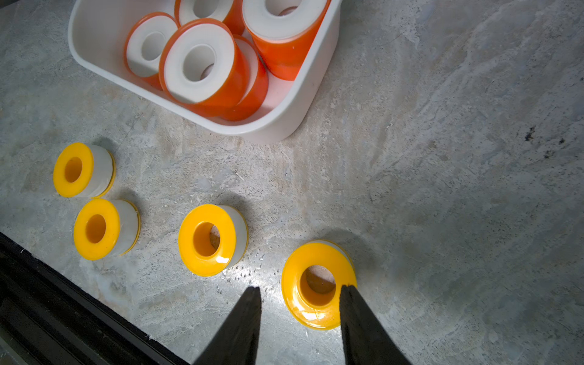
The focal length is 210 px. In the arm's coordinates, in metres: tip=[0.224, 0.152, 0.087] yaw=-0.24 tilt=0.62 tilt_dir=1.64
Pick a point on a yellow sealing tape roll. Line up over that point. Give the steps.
Yellow sealing tape roll: at (313, 307)
Where the gripper would land: (313, 263)
Error right in the image ≈ 0.000 m
Error up in the image ≈ -0.029 m
Image right, in the arm's axes = (cos(yaw), sin(yaw)) = (cos(-0.24), sin(-0.24)) = (0.971, -0.238)
Image up, in the arm's axes = (-sin(yaw), cos(yaw)) = (0.238, 0.971)
Move = error right * image right + error up * image up = 0.000 * (0.971, -0.238) + (-0.029) * (0.238, 0.971) = (-0.007, -0.028) m
Goal = tip + move = (0.224, 0.152) + (-0.007, -0.028) = (0.217, 0.124) m
Distance to move = sqrt((-0.007)^2 + (-0.028)^2) = 0.029 m
Lined up before moving (within 0.02 m)? 0.029 >= 0.02, so no
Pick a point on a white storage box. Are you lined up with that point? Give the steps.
White storage box: at (102, 20)
Where the gripper would land: (313, 263)
Error right in the image ≈ -0.217 m
Error up in the image ≈ 0.215 m
Image right, in the arm's axes = (cos(yaw), sin(yaw)) = (cos(-0.24), sin(-0.24)) = (0.971, -0.238)
Image up, in the arm's axes = (-sin(yaw), cos(yaw)) = (0.238, 0.971)
Move = error right * image right + error up * image up = -0.217 * (0.971, -0.238) + 0.215 * (0.238, 0.971) = (-0.160, 0.260) m
Goal = tip + move = (0.224, 0.152) + (-0.160, 0.260) = (0.064, 0.412) m
Distance to move = sqrt((-0.160)^2 + 0.260^2) = 0.305 m
Lined up (within 0.02 m)? 0.305 >= 0.02, so no
